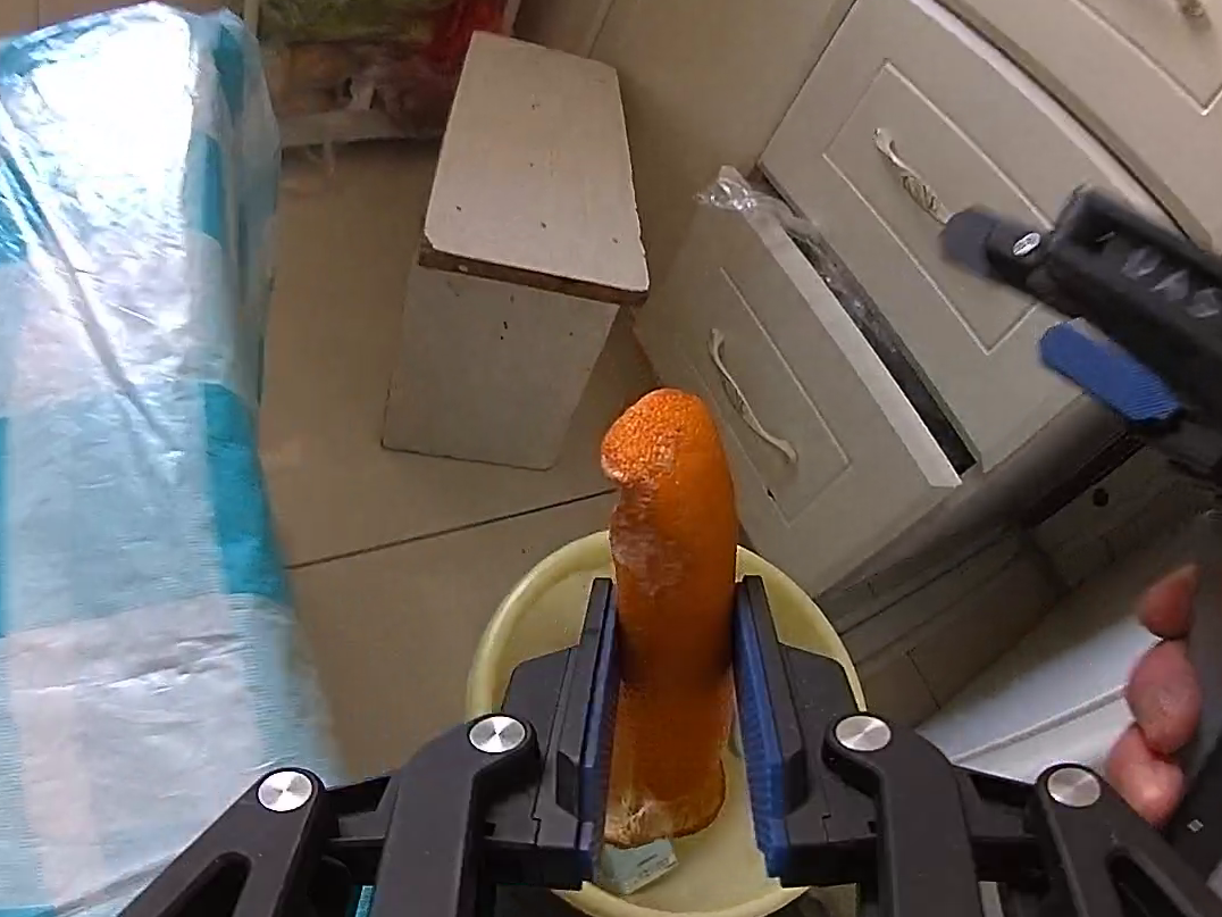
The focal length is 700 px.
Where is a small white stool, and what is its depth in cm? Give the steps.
Location: (532, 257)
Opposite edges: (423, 236), (646, 290)
Apparent size = √((646 − 423)² + (290 − 236)²) = 229 px
Real size ≈ 16.1 cm
Depth = focal length × real size ÷ apparent size = 700 × 16.1 ÷ 229 = 49.2 cm
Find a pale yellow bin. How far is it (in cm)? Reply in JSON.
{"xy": [720, 888], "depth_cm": 33.2}
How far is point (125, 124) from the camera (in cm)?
17.1
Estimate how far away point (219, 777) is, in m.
0.097
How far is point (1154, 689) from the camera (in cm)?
12.1
